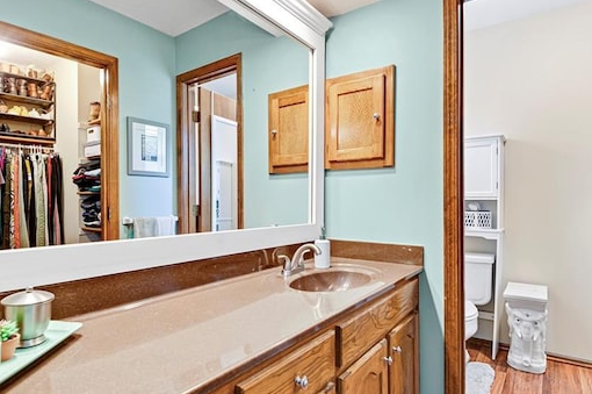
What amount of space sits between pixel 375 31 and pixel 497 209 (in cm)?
174

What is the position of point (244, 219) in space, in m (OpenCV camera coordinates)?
(-0.23, 0.10, 1.58)

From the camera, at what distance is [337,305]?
1.09 meters

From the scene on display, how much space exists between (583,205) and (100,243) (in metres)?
2.98

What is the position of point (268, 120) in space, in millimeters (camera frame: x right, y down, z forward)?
(-134, -379, 1755)

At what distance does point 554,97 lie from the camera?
2.59 metres

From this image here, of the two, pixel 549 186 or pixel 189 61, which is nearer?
pixel 189 61

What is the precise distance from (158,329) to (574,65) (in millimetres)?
3117

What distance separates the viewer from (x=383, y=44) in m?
1.80

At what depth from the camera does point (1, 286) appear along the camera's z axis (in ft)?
2.78

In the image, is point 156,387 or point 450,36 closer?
point 156,387

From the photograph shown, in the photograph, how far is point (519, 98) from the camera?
2.72 meters

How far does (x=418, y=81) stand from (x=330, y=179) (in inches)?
26.4

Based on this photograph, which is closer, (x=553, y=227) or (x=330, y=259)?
(x=330, y=259)

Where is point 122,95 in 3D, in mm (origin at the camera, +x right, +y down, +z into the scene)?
(-552, -322, 1135)

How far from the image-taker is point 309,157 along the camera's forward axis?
1.92 m

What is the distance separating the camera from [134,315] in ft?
3.27

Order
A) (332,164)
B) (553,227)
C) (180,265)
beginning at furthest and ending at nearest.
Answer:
(553,227), (332,164), (180,265)

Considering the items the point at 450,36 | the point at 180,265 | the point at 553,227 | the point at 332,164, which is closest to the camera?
the point at 180,265

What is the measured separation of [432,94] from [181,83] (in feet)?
3.69

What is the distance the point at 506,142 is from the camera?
9.09 ft

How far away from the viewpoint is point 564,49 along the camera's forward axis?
101 inches

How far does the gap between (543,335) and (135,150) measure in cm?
281
